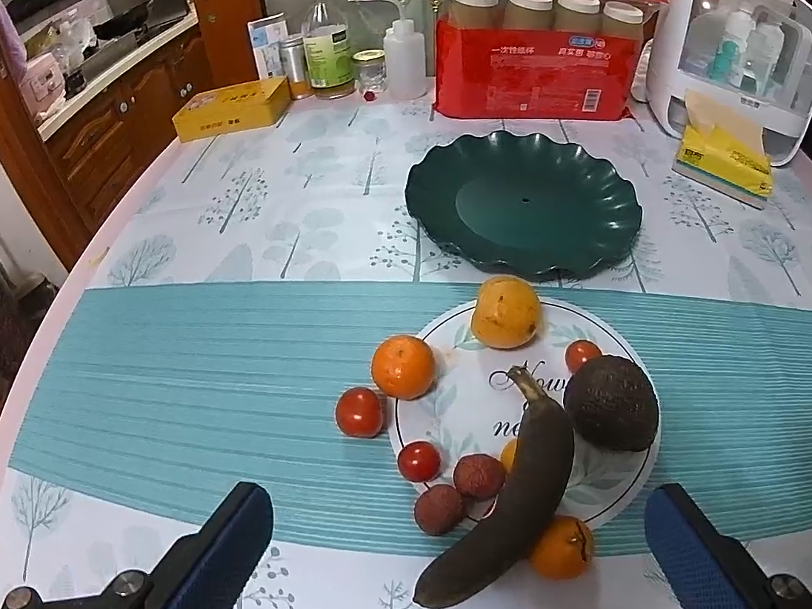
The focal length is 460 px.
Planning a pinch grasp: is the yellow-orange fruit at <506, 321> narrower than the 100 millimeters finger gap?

yes

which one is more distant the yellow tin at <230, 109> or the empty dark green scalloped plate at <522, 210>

the yellow tin

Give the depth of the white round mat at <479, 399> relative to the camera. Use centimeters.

about 33.3 centimeters

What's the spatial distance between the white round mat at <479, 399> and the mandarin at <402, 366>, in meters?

about 0.064 meters

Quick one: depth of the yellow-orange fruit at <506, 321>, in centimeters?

about 32.4 centimeters

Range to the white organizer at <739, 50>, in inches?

about 18.7 inches

